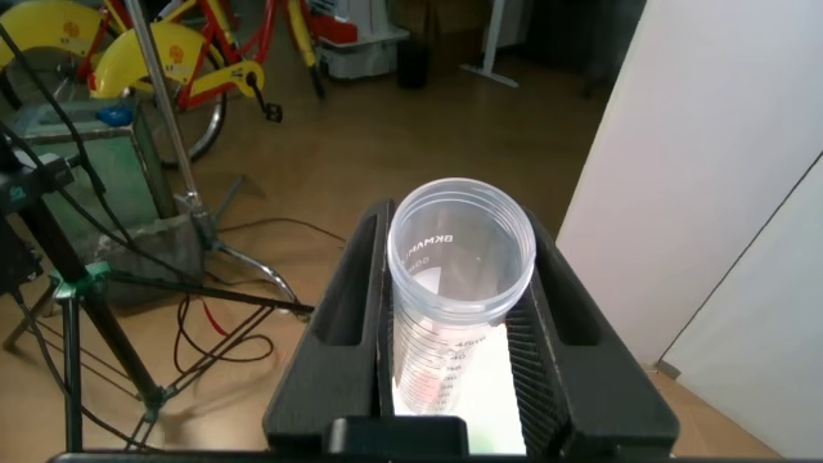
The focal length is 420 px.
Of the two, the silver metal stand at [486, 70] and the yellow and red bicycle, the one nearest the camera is the yellow and red bicycle.
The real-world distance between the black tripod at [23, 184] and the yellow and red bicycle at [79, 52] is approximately 1.597 metres.
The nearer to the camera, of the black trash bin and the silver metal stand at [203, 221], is the silver metal stand.
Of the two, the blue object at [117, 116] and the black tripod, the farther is the blue object.
